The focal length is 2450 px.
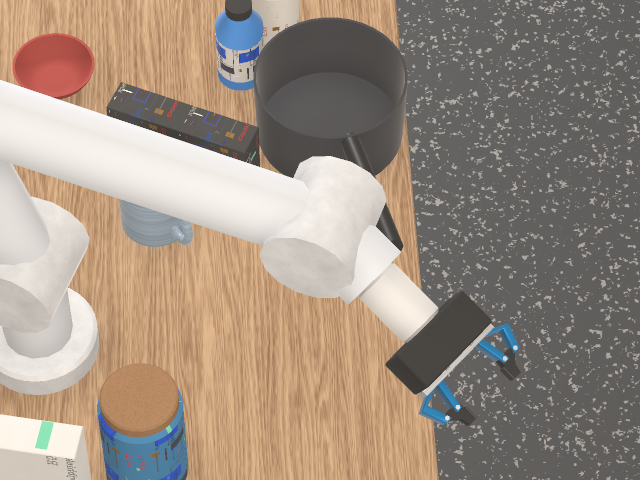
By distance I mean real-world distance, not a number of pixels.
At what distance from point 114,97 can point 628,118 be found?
1477 millimetres

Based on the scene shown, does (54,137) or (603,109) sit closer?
(54,137)

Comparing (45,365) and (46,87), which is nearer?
(45,365)

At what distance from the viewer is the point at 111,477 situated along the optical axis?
2.469 meters

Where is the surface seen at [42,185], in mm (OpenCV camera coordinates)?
(-308, -61, 2718)

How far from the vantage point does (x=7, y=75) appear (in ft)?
9.209

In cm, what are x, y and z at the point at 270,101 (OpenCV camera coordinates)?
(-5.6, -15.8, 278.1)

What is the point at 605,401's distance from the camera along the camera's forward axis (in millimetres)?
3652

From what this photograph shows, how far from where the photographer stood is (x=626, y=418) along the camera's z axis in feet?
11.928

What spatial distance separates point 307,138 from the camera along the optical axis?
264.4 cm

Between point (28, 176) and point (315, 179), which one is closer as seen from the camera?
point (315, 179)

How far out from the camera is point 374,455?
252.3 cm

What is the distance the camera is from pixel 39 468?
235.5 cm

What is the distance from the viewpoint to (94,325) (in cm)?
257.3

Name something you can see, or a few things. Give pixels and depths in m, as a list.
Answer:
- pot (331,98): 2.784 m
- bottle (238,44): 2.727 m

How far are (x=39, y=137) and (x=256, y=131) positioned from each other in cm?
42.0

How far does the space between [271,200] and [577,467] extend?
4.547 feet

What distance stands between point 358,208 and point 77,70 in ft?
1.917
